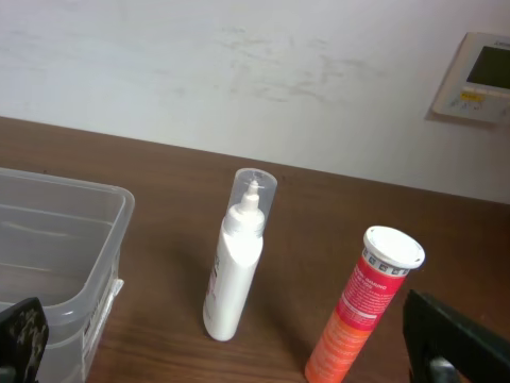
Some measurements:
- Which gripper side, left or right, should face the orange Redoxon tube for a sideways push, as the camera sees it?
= right
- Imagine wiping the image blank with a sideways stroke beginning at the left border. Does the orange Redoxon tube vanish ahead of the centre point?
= no
